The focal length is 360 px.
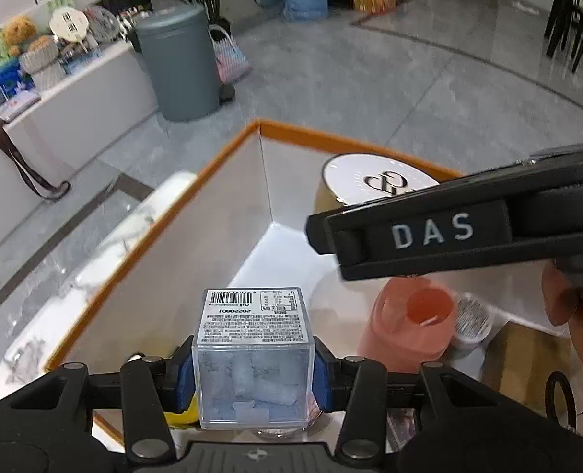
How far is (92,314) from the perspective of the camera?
0.499 ft

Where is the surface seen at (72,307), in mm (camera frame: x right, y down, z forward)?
(-200, 63, 278)

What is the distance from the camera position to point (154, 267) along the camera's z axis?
0.623 ft

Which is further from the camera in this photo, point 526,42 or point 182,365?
point 526,42

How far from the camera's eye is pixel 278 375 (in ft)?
0.399

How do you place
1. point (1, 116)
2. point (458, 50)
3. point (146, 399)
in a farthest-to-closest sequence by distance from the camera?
1. point (458, 50)
2. point (1, 116)
3. point (146, 399)

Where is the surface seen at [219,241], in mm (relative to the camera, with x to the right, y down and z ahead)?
(-50, 3, 248)

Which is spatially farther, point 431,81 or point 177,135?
point 431,81

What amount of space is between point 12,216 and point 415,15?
8.232ft

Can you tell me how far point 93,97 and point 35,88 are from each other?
22.8 cm

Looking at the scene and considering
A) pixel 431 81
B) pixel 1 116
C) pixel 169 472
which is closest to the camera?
pixel 169 472

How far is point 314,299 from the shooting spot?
0.268 meters

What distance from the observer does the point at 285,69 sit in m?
1.410

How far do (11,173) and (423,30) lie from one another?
2.145 meters

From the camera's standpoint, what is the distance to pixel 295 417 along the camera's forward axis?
126 mm

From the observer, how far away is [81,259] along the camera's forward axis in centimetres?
83.2

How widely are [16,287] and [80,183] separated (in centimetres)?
41.9

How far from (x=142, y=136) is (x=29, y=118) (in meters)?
0.423

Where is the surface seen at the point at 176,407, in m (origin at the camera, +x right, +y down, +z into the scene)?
(-0.033, 0.050, 0.093)

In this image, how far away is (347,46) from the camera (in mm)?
1564

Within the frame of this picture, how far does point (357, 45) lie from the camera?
157.2 centimetres

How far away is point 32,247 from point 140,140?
52.8cm

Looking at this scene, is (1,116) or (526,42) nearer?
(1,116)
